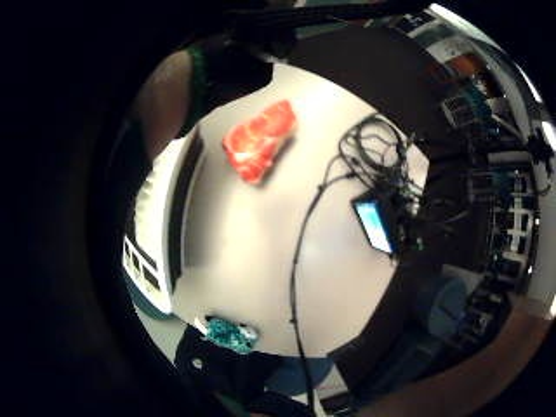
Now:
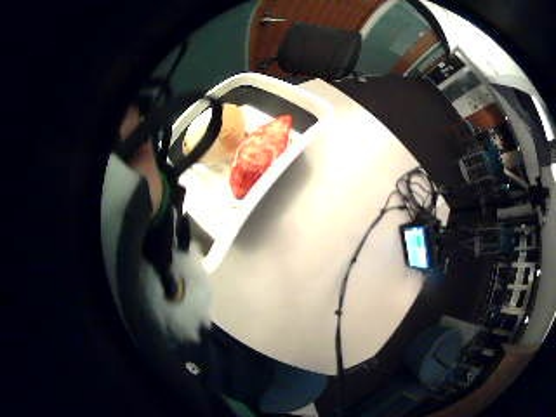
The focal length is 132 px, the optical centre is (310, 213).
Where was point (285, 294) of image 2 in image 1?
[236, 301]
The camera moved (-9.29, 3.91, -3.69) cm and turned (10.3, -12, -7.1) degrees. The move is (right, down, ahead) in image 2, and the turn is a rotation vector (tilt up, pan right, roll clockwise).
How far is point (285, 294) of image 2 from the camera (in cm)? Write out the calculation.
In image 1: (236, 301)
Lens distortion: too large to triangulate
Depth ≈ 27.5 cm
